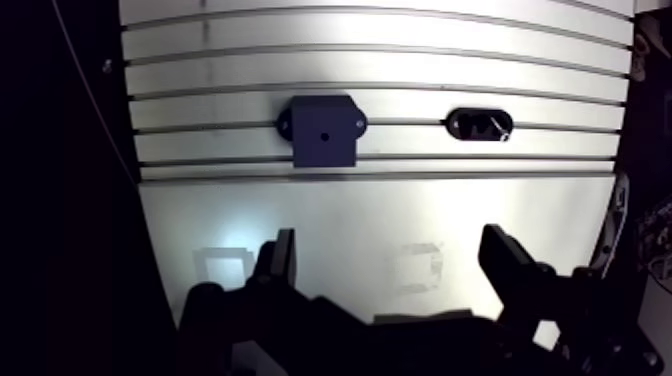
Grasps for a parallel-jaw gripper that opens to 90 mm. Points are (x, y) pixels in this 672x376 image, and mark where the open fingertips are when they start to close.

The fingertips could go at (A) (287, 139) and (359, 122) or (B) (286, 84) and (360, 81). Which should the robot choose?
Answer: A

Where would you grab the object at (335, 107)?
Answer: [[286, 131], [359, 128]]

